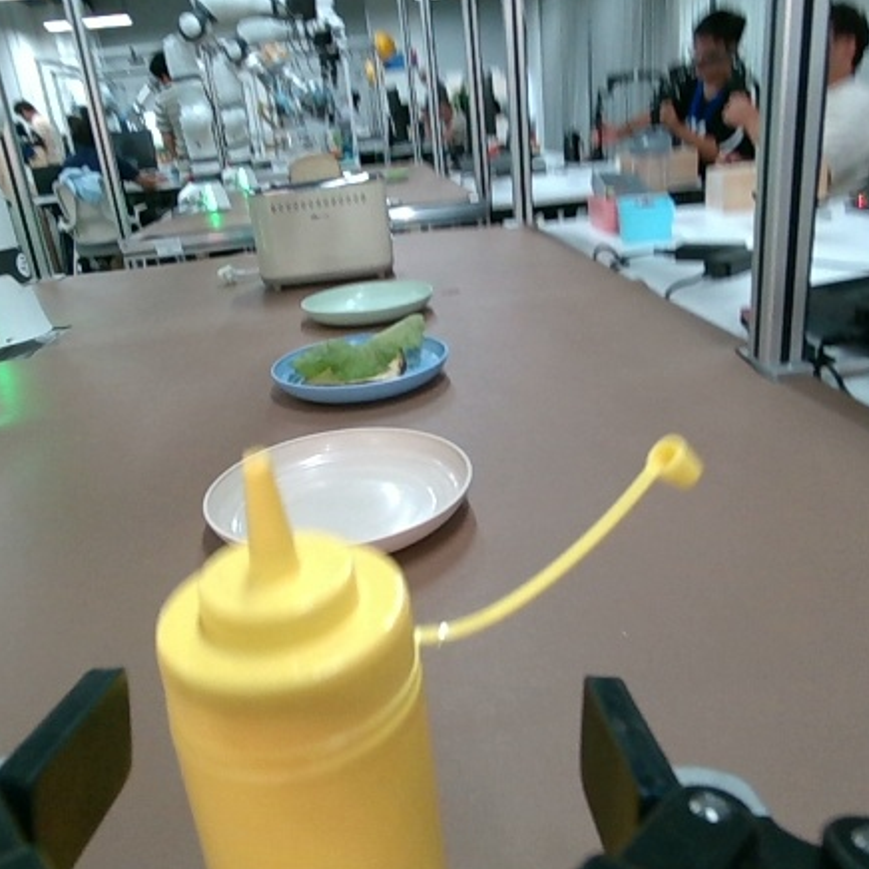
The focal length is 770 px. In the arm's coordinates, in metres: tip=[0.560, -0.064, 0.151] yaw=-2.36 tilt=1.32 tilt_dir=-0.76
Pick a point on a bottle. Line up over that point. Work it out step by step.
Bottle: at (286, 648)
Where the gripper would land: (363, 696)
Error right in the picture ≈ -0.016 m
Error up in the picture ≈ 0.003 m
Picture right, in the arm's axes = (cos(yaw), sin(yaw)) = (cos(-2.36), sin(-2.36)) = (-0.710, -0.704)
Picture up, in the arm's axes = (-sin(yaw), cos(yaw)) = (0.704, -0.710)
Move = error right × picture right + error up × picture up = -0.016 × (-0.710, -0.704) + 0.003 × (0.704, -0.710) = (0.013, 0.009) m
New position = tip + move = (0.560, -0.064) + (0.013, 0.009) = (0.573, -0.055) m
Length of the move = √(0.013² + 0.009²) = 0.016 m
Lined up before moving (within 0.02 m)? 0.016 < 0.02, so yes
